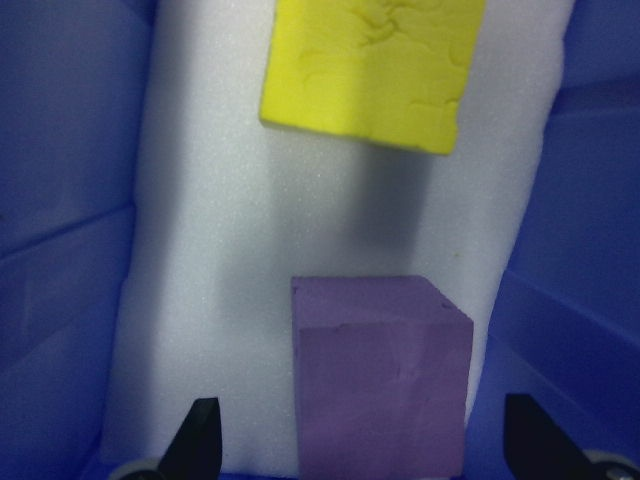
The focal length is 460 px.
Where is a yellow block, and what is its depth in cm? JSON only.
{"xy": [374, 70], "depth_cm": 13.7}
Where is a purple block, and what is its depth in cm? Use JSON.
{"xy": [383, 344], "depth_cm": 15.4}
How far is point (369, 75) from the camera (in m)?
0.137
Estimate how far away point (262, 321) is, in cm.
21.1
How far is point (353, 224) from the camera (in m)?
0.207
